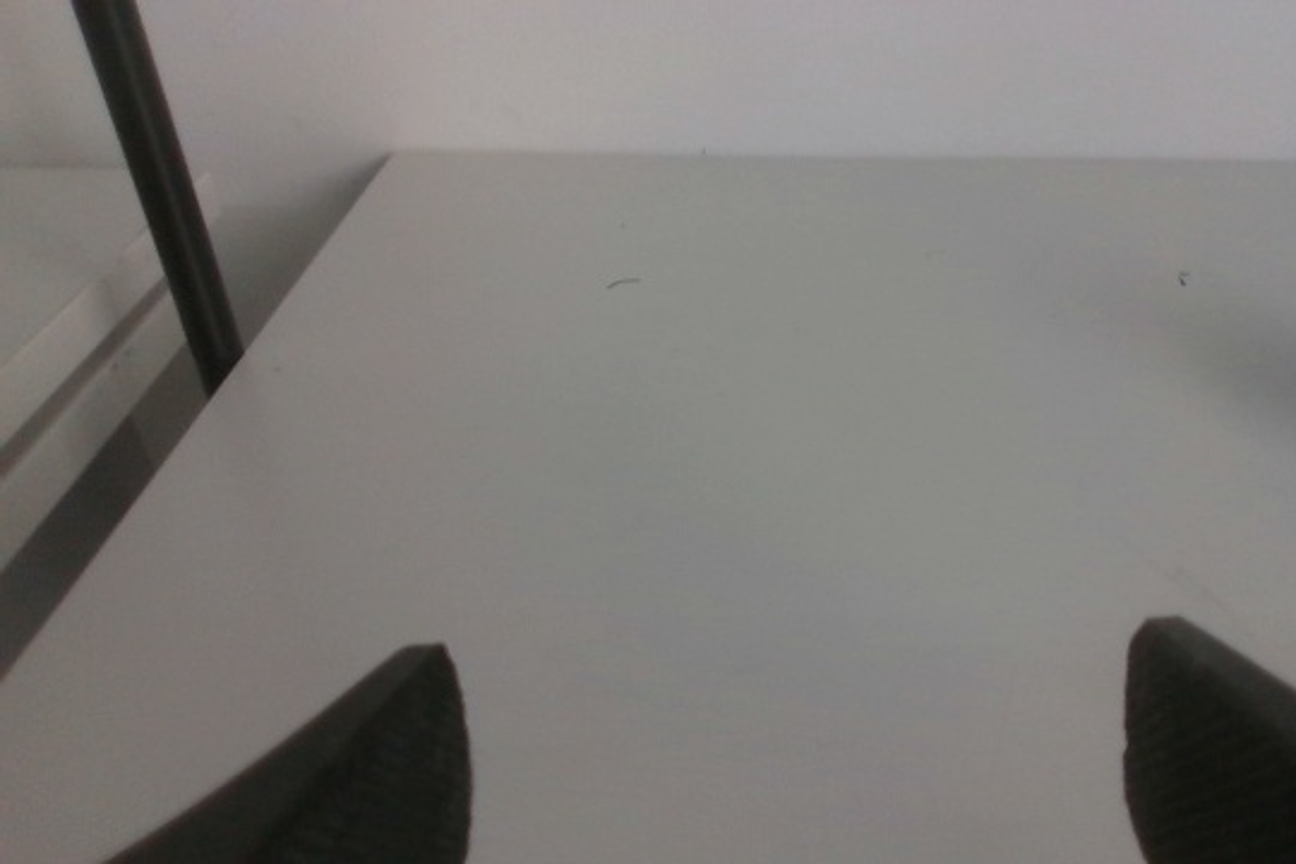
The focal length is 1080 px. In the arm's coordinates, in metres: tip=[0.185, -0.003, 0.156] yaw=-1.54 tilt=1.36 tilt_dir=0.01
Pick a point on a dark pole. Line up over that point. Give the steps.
Dark pole: at (157, 195)
Spot straight below the gripper: below the image
Error right in the image ≈ -0.223 m
Error up in the image ≈ 0.307 m
Image right, in the arm's axes = (cos(yaw), sin(yaw)) = (cos(-1.54), sin(-1.54)) = (0.031, -1.000)
Image up, in the arm's axes = (-sin(yaw), cos(yaw)) = (1.000, 0.031)
Move = error right * image right + error up * image up = -0.223 * (0.031, -1.000) + 0.307 * (1.000, 0.031) = (0.300, 0.233) m
Target = tip + move = (0.185, -0.003) + (0.300, 0.233) = (0.485, 0.230) m
Length of the move = sqrt(0.300^2 + 0.233^2) = 0.380 m
Lined up to begin with (within 0.02 m)? 0.380 >= 0.02, so no
